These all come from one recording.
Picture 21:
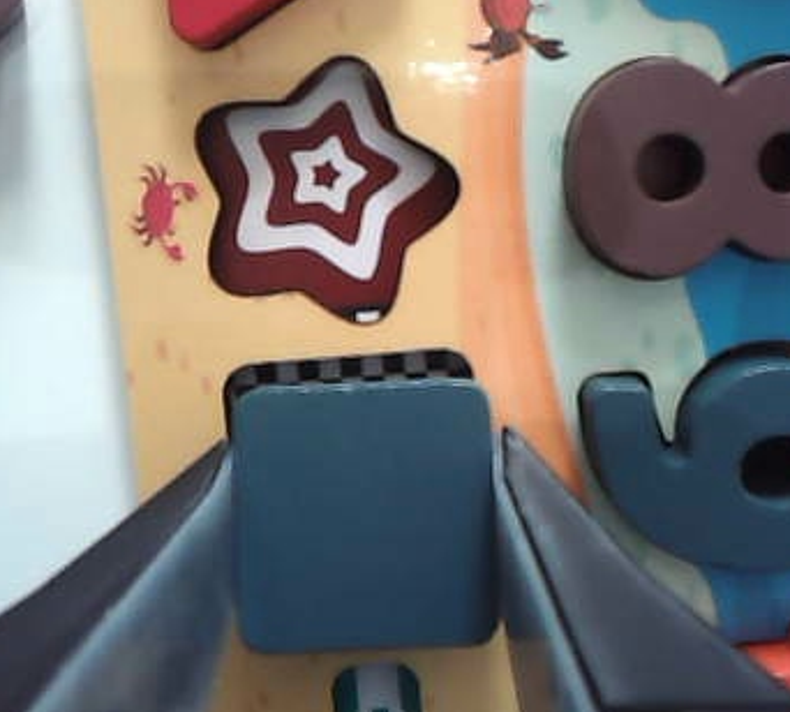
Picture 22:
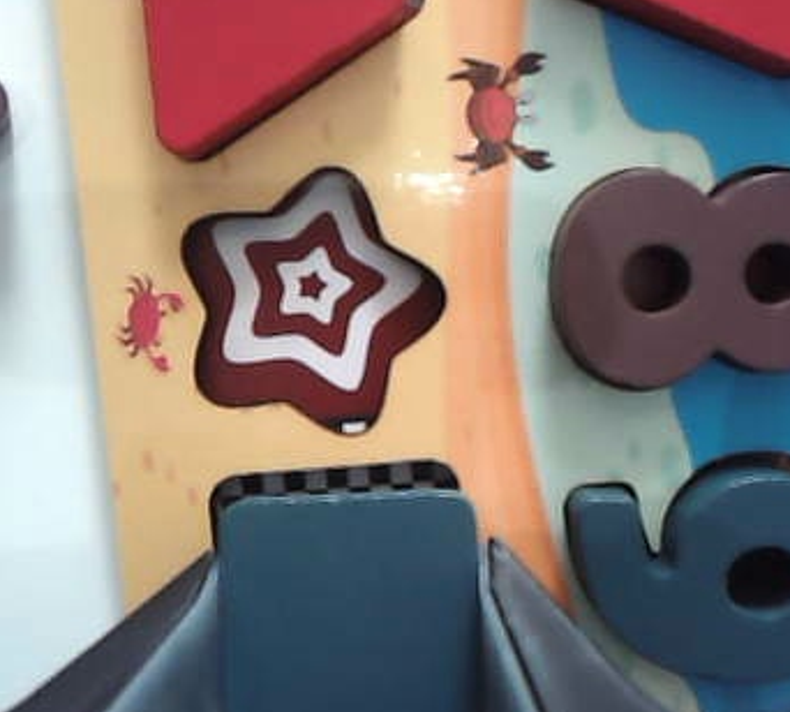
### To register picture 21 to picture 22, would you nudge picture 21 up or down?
down

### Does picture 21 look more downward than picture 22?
yes

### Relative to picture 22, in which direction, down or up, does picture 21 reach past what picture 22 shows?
down

